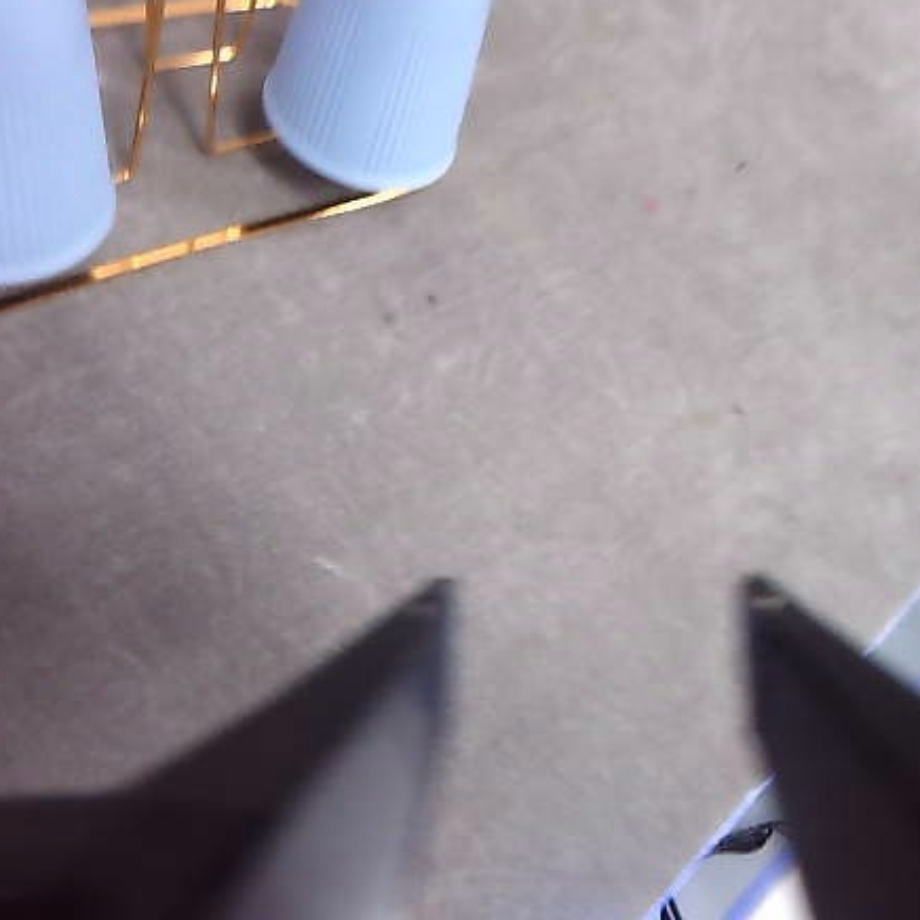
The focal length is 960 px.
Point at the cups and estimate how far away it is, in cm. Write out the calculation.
Pixel: (389, 34)
Opposite edges: (292, 13), (476, 60)
Apparent size = sqrt((476 - 292)**2 + (60 - 13)**2) = 190 px
Physical size ~ 7.5 cm
Distance = focal length * physical size / apparent size = 960 * 7.5 / 190 = 37.9 cm
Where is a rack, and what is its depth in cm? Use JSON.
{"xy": [180, 243], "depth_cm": 40.4}
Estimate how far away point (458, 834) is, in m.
0.336
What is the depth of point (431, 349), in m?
0.431
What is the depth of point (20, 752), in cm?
29.3
